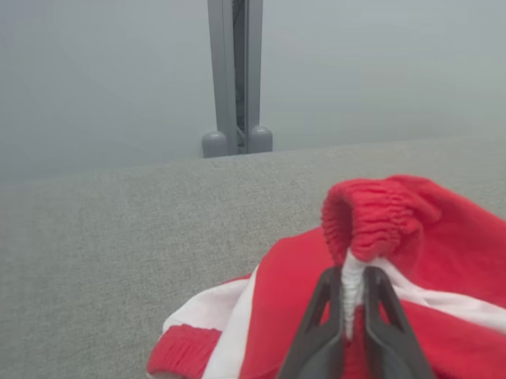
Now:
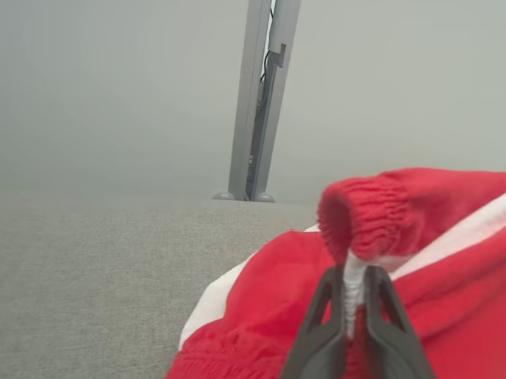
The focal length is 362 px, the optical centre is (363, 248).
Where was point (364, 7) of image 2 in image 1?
out of view
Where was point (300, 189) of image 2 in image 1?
[298, 115]
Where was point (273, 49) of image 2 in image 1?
out of view
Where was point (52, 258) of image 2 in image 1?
[31, 296]
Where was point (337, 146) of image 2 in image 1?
[335, 58]
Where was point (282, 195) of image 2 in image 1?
[279, 125]
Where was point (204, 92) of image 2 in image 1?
[164, 11]
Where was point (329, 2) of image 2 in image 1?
out of view
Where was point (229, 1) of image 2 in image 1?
out of view
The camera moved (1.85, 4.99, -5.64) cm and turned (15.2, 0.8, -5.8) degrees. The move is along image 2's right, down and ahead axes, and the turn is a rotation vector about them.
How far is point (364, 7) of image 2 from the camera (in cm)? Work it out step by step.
In image 1: out of view, so can't triangulate
Depth: about 58.1 cm
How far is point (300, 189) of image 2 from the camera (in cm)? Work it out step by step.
In image 1: (298, 115)
Lens distortion: small
With the camera's turn undone = (298, 115) rotated by (-15.2, -0.8, 5.8) degrees = (305, 211)
Shift in y = 211 - 189 = 22 px
Pixels from centre = 211 - 248 = -37 px
Depth = (focal length * move down - pixels from centre * move ahead) / shift = (362 * 4.99 - (-37) * (-5.64)) / 22 = (1806.38 - 208.68) / 22 = 1597.7 / 22 = 72.6 cm
